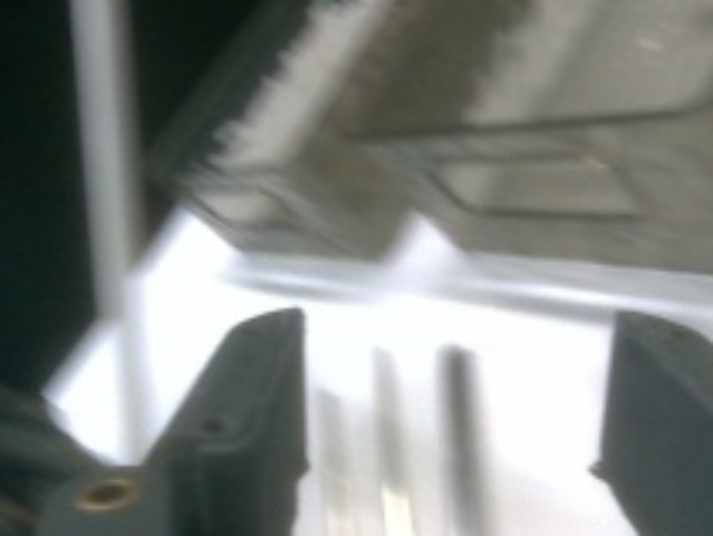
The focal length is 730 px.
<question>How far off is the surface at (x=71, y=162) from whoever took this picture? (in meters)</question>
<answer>roughly 1.138 m</answer>
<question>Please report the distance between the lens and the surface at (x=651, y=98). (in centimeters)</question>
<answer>roughly 30.4 cm</answer>
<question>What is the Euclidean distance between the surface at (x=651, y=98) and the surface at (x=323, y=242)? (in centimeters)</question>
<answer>roughly 17.2 cm</answer>
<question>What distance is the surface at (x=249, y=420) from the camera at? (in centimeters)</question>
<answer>roughly 7.3 cm</answer>
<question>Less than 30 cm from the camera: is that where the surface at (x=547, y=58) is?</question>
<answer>no</answer>
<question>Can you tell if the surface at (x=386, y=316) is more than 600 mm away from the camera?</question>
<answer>no</answer>
